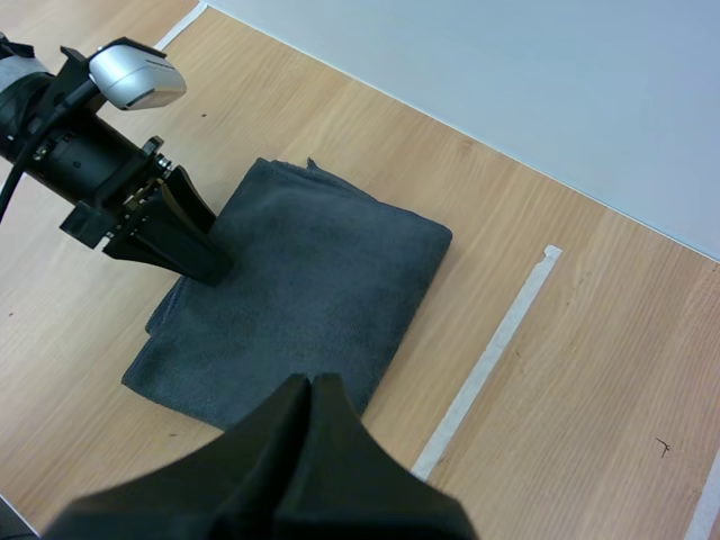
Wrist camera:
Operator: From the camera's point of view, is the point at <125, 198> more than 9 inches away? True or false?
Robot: true
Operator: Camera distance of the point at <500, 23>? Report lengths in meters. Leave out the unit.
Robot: 0.444
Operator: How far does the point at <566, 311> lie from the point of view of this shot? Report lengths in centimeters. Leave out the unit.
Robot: 33.7
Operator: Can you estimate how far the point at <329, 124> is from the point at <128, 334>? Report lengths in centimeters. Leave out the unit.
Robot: 25.5
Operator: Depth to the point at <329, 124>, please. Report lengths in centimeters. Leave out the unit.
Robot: 41.3
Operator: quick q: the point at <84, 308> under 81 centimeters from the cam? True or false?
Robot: true
